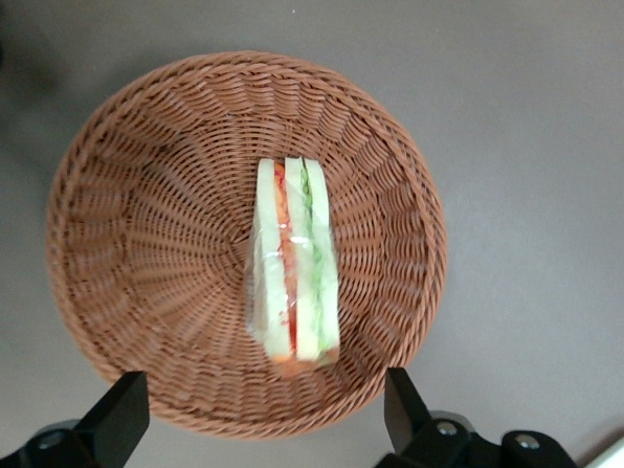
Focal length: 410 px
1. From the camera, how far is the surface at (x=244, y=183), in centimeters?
32.9 centimeters
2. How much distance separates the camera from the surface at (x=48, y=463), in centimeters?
9.3 centimeters
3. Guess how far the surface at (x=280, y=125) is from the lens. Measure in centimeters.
32.2 centimeters
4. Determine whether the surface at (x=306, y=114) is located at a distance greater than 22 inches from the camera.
no
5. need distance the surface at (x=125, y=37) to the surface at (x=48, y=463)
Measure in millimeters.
323 millimeters
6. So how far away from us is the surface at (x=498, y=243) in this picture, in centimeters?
35.7 centimeters
